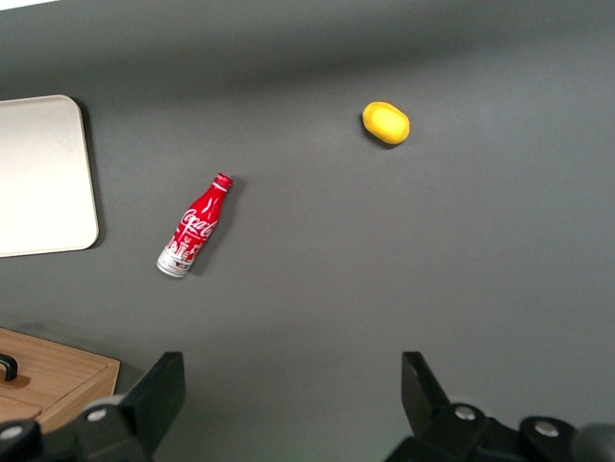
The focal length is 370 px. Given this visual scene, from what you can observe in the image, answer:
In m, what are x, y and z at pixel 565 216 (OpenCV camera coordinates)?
(0.442, -0.027, 0.640)

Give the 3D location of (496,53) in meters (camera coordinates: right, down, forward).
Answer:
(0.311, -0.301, 0.619)

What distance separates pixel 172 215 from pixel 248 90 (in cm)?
25.5

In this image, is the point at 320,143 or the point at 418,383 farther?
the point at 320,143

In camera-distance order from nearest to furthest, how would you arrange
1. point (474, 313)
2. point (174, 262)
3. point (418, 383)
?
point (418, 383), point (174, 262), point (474, 313)

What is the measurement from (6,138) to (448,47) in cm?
79.0

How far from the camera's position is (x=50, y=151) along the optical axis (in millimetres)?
655

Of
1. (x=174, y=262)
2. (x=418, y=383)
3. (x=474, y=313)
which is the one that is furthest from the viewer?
(x=474, y=313)

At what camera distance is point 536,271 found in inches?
25.59

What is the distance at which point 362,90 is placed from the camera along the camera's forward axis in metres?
0.630

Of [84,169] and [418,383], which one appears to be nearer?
[418,383]

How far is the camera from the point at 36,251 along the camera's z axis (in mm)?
671

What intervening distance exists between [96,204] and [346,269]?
464 mm

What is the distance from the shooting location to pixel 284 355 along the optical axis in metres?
0.676

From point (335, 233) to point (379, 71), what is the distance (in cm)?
28.5

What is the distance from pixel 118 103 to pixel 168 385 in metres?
0.655

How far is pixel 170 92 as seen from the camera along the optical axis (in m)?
0.639

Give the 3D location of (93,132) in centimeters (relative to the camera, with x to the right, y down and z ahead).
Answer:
(-38.6, -17.5, 65.0)

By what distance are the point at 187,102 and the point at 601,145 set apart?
0.715 metres

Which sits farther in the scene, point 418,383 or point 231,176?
point 231,176

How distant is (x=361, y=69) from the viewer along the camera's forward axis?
2.057 ft

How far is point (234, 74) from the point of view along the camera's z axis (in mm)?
633

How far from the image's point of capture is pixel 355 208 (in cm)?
64.8
